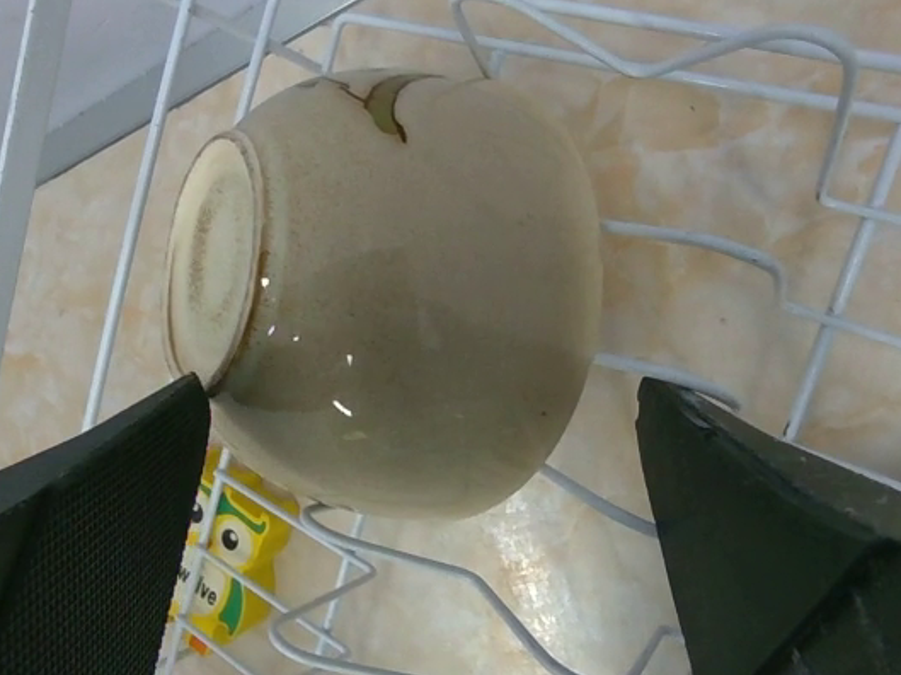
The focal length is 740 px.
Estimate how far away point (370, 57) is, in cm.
26.7
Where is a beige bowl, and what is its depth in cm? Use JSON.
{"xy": [402, 282], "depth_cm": 13.5}
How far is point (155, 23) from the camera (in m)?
0.299
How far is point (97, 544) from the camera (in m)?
0.098
